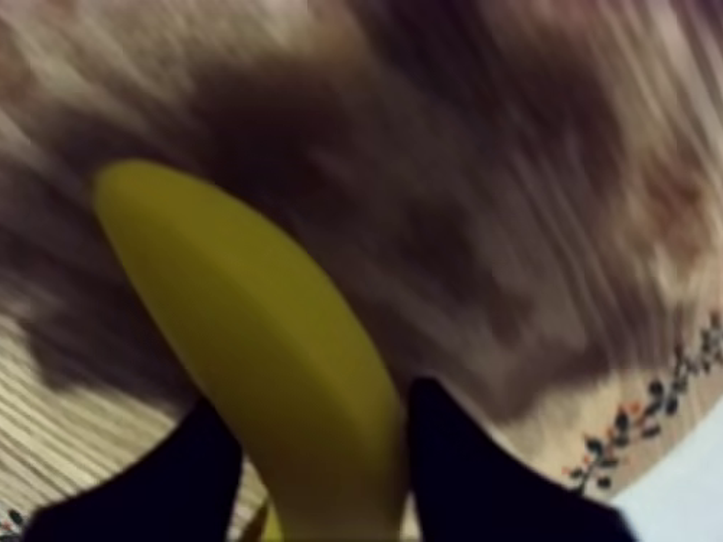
Please report the distance between the lens and the banana at (256,317). No need to be exact.

About 9 centimeters

What's the as-the-crow-flies distance from the banana at (256,317) to the surface at (400,69)? No need to be exact.

About 5 centimeters

Estimate how far from the lens the surface at (596,368) is. No need to be exact.

About 13 centimeters

I'd like the distance from the camera to the surface at (400,69). No need to be exact.

About 9 centimeters

Which is the more distant of the surface at (84,271) and the surface at (661,466)?

The surface at (661,466)

Not the pixel distance, the real one: how far is the surface at (54,319) from the surface at (661,466)? No need to be exact.

About 19 centimeters

How far back from the lens is the surface at (403,185)? No need to be exact.

About 11 centimeters

Please tell me the depth of the surface at (256,139) as seen from the camera. No need to be exact.

About 10 centimeters

